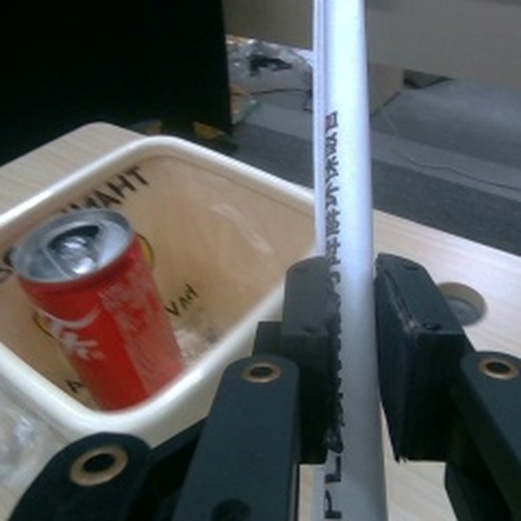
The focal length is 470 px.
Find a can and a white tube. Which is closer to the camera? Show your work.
Can: at (85, 278), depth ≈ 20.6 cm
White tube: at (350, 476), depth ≈ 8.3 cm
Depths: 8.3 < 20.6
Answer: white tube
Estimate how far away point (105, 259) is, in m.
0.21
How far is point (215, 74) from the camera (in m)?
1.63
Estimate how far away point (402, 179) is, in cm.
164.6
